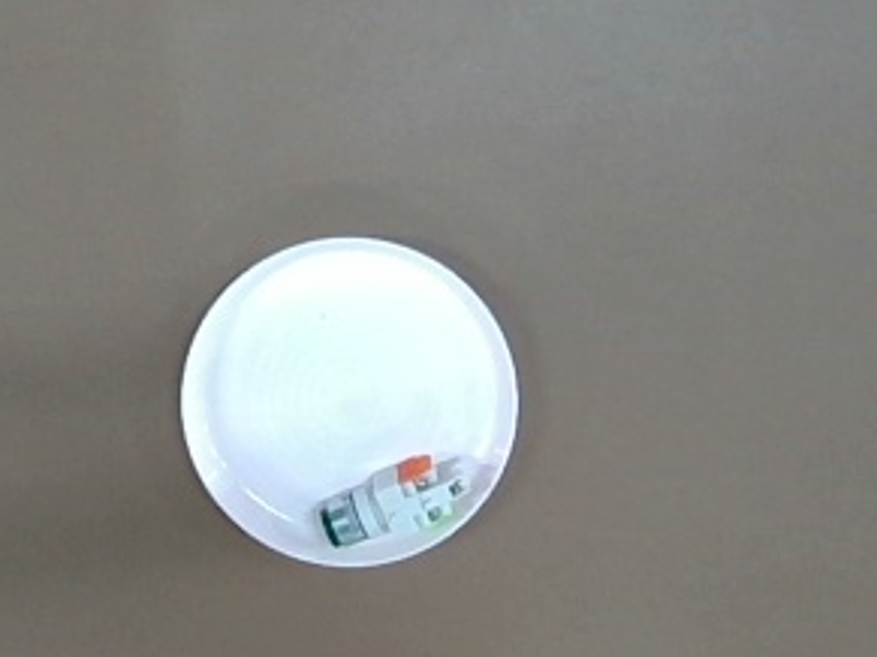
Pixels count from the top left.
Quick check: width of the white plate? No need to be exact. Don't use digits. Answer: seven inches
